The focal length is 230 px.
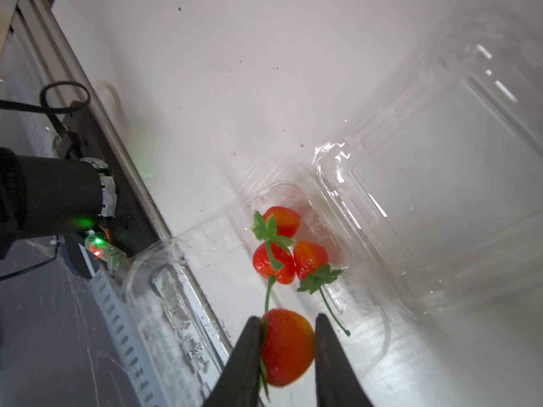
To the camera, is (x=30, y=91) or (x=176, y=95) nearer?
(x=176, y=95)

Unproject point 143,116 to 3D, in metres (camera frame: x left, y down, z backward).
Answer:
(0.122, -0.077, -0.220)

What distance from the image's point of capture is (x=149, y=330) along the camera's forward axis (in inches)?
8.69

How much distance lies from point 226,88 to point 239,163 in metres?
0.056

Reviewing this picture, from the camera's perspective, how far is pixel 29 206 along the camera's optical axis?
17.7 centimetres

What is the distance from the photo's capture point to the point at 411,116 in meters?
0.122

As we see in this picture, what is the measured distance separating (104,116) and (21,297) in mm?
295

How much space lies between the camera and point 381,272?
0.427 feet

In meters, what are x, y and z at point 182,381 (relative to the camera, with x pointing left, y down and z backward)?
(0.078, 0.145, -0.203)

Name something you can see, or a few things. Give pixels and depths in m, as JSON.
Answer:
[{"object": "strawberry", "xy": [287, 348], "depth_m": 0.081}]

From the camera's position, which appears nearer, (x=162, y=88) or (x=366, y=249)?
(x=366, y=249)

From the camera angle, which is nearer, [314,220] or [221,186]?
[314,220]

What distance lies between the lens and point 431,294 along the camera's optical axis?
0.120 m

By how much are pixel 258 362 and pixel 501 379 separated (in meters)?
0.124

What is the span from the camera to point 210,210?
0.185 m

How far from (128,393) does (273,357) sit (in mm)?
247

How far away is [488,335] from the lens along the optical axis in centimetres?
11.0

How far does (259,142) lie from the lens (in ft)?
0.539
